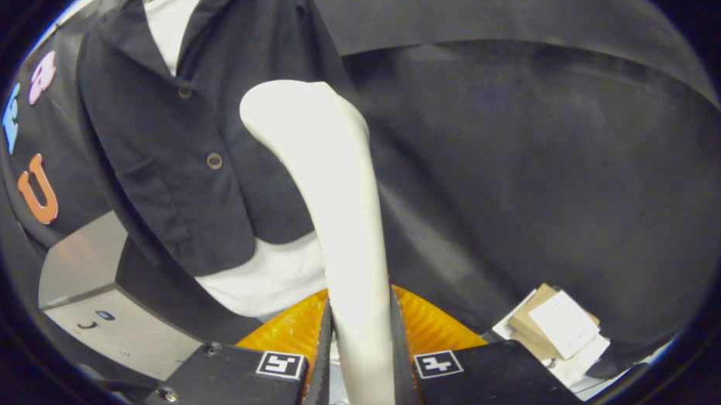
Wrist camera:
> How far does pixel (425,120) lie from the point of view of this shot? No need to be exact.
23 inches or so.
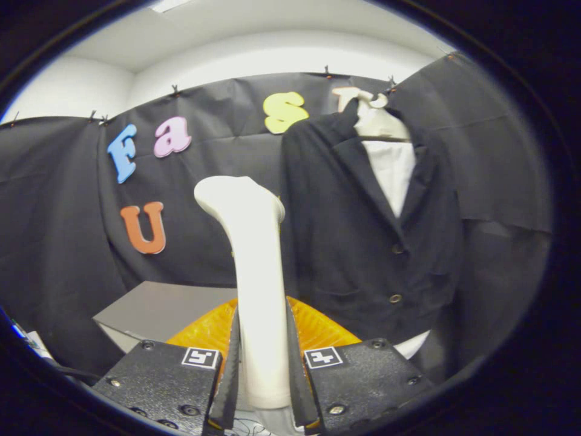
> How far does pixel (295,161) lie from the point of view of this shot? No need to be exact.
13 inches or so.
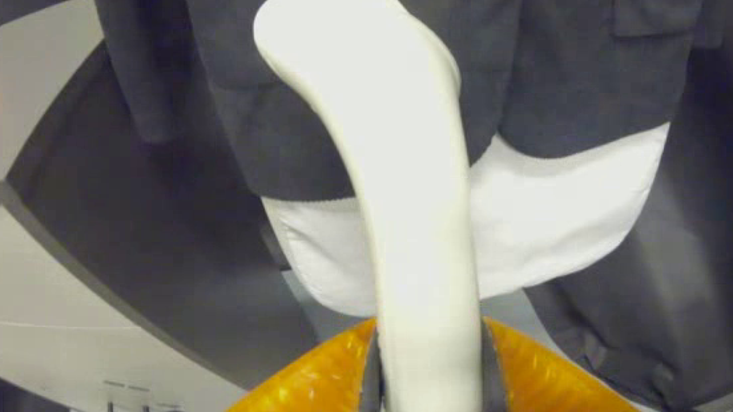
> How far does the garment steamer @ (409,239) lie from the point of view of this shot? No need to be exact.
5 inches or so.
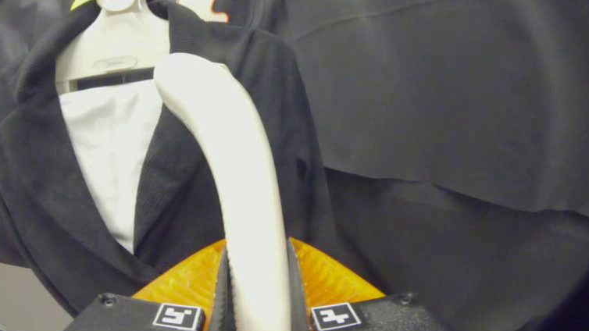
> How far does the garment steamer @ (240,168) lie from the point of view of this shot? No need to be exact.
5 inches or so.
